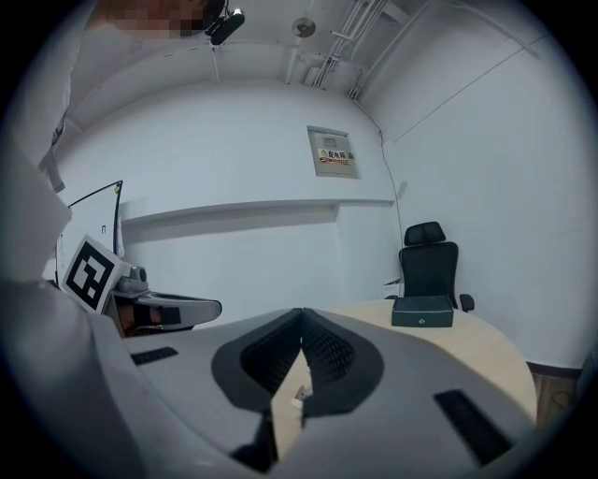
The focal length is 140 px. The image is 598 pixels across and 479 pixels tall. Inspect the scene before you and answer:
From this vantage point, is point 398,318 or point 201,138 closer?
point 398,318

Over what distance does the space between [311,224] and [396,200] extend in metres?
0.941

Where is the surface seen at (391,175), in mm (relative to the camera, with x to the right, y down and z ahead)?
(969, -696, 1281)

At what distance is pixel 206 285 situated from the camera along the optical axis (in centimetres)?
90.3

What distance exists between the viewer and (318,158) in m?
1.118

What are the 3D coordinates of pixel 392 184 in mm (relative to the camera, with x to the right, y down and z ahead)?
(956, -582, 1269)

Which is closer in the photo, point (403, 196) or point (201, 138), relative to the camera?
point (201, 138)

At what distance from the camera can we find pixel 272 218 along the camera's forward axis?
108.0cm

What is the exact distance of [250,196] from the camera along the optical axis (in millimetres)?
901

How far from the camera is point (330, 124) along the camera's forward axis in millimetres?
1160

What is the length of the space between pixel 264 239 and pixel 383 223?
1092mm

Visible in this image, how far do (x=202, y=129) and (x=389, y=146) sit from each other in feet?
5.983

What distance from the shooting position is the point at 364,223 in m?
1.175

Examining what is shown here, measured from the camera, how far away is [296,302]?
41.57 inches

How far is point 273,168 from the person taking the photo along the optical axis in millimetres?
960

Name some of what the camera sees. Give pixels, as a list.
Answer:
- case [297,399]

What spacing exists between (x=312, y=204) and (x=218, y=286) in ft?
3.167

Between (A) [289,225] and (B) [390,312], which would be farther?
(A) [289,225]
